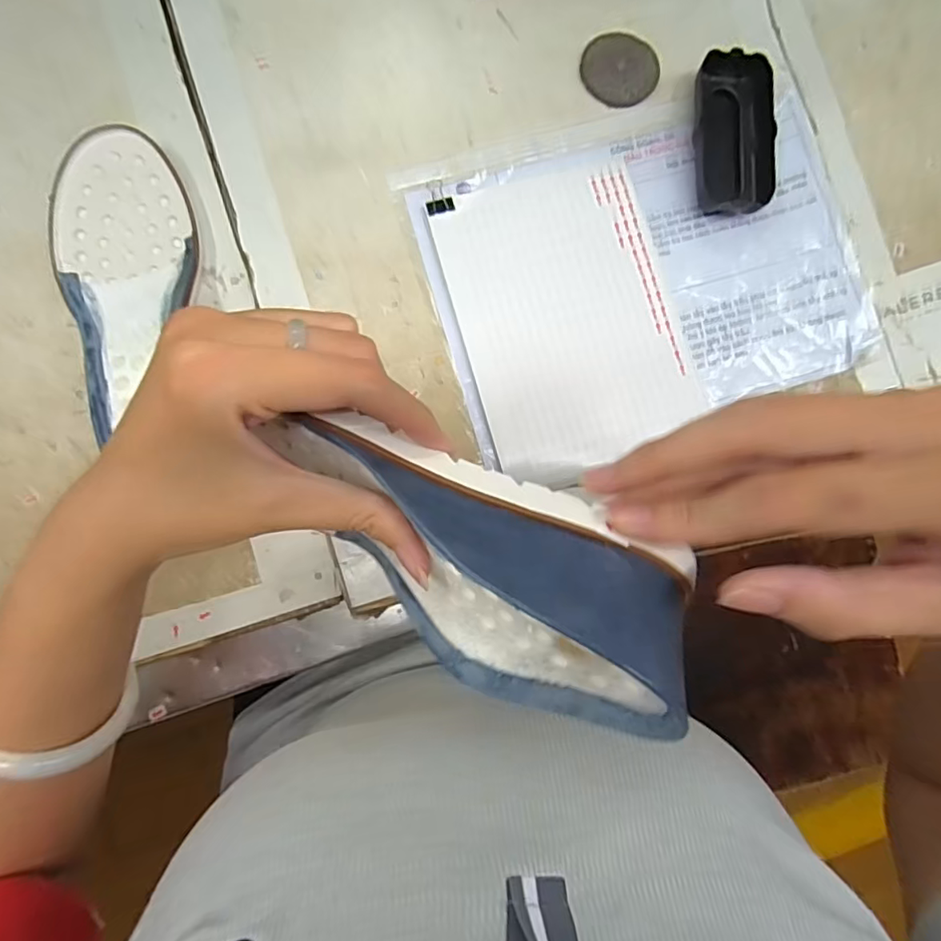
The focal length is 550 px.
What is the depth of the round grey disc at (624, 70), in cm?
40.2
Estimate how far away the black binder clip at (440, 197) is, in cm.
38.6
